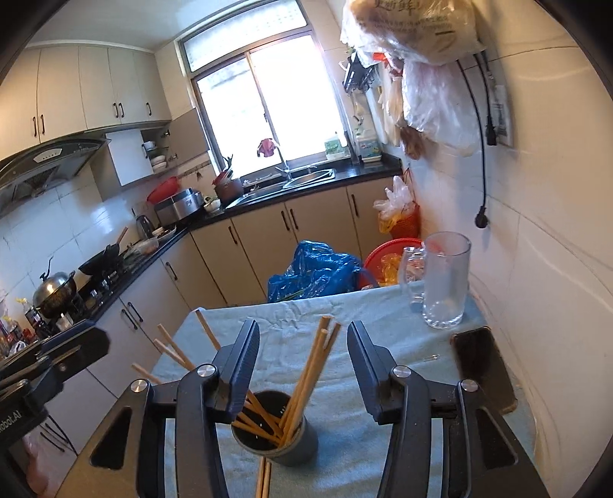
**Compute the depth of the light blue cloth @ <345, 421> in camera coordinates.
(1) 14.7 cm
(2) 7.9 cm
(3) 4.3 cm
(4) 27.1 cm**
(4) 27.1 cm

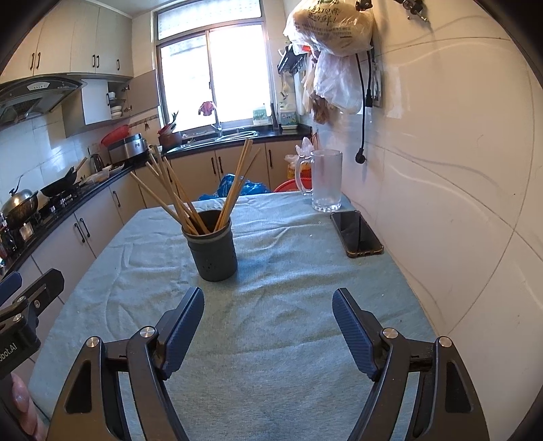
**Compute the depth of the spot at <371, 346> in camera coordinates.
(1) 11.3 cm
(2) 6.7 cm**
(2) 6.7 cm

